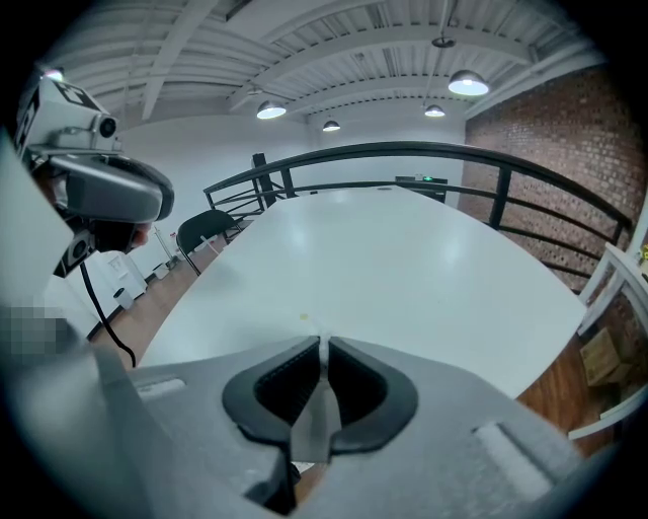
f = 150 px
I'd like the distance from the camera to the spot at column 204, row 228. Approximately 32.6 inches
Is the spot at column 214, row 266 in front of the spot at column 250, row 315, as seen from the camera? No
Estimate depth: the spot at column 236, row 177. Approximately 49.6 inches
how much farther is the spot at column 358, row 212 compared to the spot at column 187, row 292 Approximately 7.5 inches
